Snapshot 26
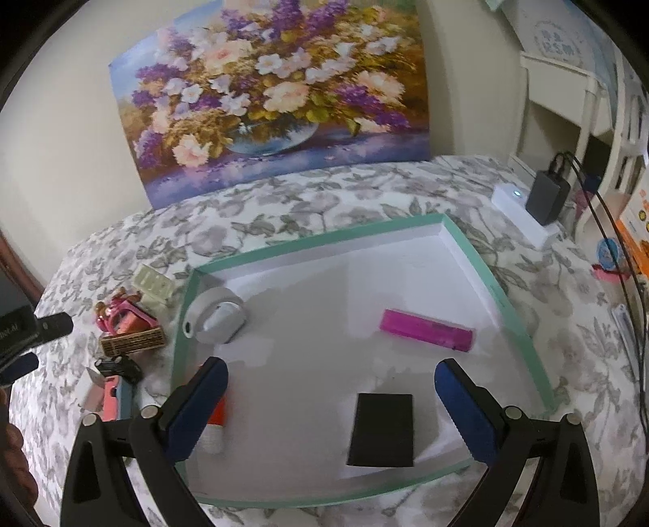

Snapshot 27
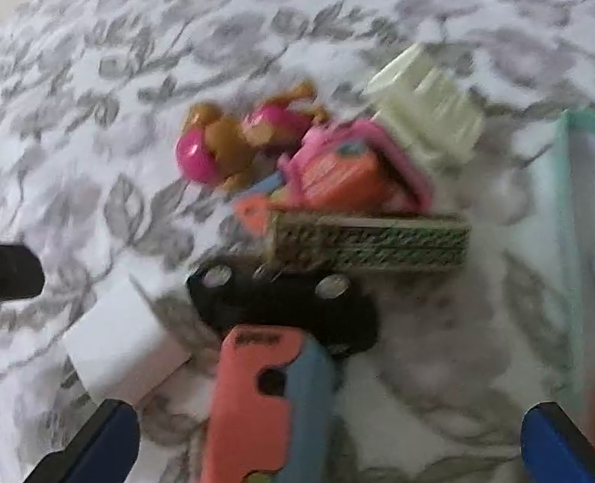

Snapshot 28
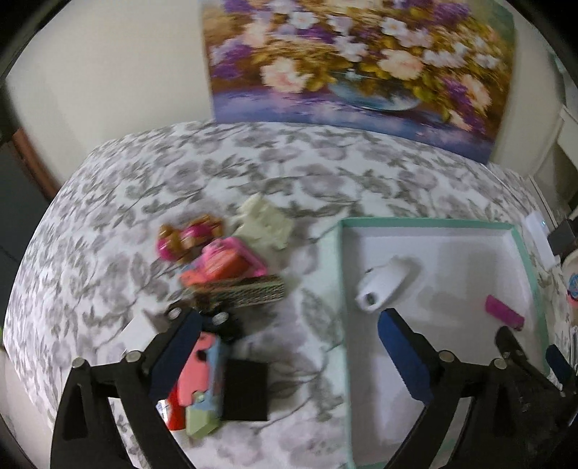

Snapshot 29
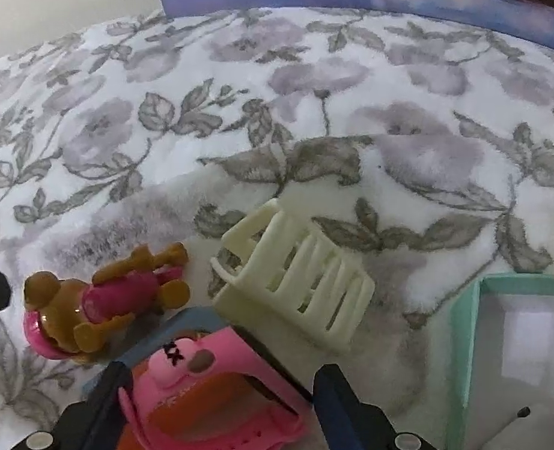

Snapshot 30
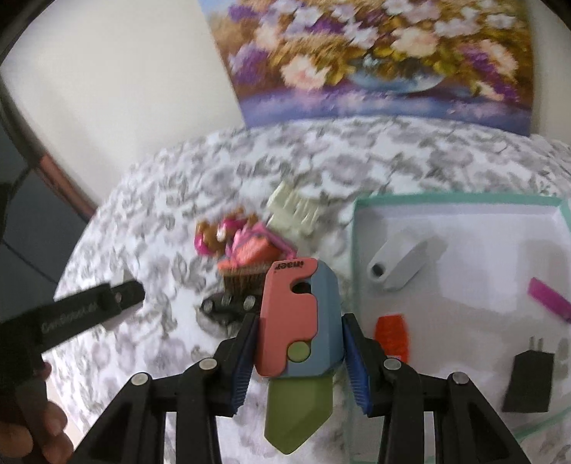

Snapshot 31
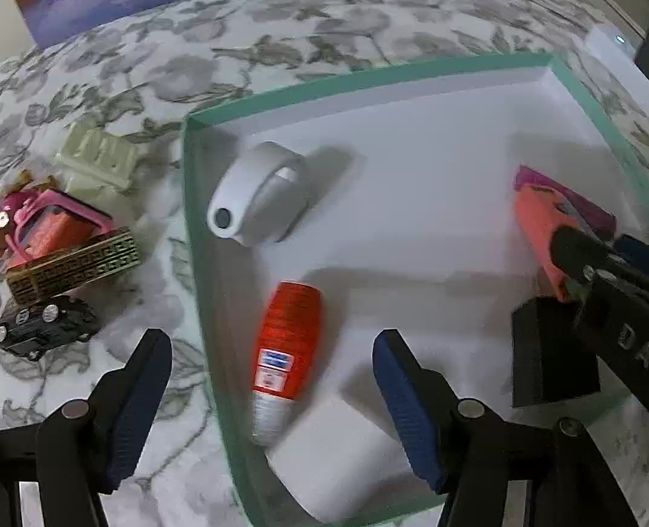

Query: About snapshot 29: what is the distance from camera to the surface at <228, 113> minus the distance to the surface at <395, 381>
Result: around 9.0cm
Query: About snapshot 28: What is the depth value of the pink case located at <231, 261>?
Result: around 20.2cm
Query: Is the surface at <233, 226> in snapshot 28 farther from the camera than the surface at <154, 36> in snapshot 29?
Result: no
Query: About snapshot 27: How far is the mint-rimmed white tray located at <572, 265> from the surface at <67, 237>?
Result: around 25.3cm
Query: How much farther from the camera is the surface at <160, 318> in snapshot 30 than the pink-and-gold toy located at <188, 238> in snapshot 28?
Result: 5.3cm
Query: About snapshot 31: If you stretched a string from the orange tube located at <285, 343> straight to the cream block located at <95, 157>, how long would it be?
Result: around 15.6cm
